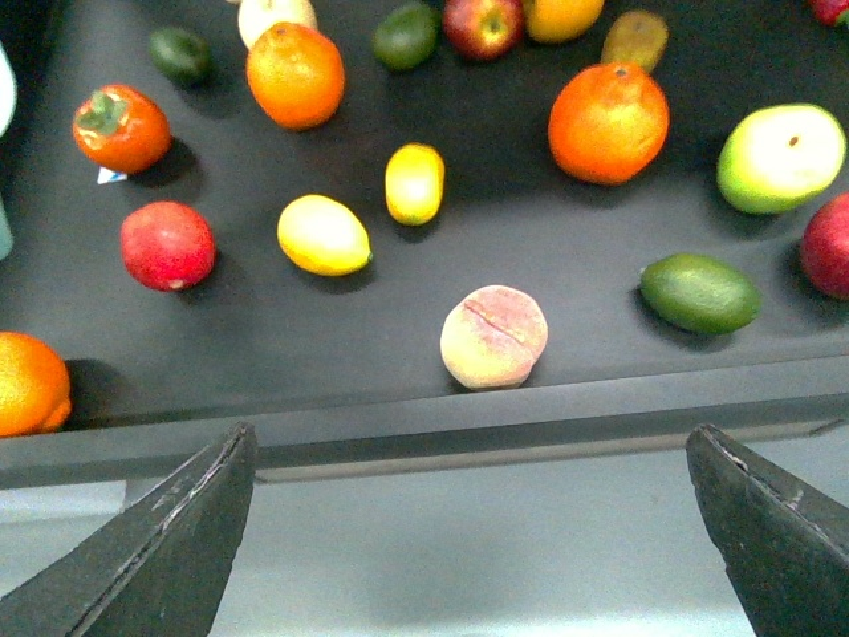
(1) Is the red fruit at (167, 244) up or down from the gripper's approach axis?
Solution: down
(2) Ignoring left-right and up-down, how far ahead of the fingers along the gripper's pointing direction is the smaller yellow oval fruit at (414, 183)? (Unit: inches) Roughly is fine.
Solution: 16 in
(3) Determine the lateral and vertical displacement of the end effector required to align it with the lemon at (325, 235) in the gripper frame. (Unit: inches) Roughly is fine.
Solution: 4 in left, 4 in down
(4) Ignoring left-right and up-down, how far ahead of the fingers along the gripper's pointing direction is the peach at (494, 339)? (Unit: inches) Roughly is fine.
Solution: 10 in
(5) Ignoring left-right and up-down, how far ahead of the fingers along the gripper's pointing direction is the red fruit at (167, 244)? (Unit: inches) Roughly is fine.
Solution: 14 in
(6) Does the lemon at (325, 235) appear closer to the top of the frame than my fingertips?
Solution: yes
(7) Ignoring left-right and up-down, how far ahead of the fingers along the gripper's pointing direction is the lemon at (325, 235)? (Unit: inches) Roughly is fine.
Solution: 14 in
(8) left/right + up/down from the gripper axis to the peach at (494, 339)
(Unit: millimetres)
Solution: 42 mm right, 134 mm down
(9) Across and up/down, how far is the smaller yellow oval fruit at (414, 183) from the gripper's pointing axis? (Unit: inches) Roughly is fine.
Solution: 1 in left, 2 in down
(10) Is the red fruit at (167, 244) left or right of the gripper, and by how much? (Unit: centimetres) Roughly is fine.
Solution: 23 cm left
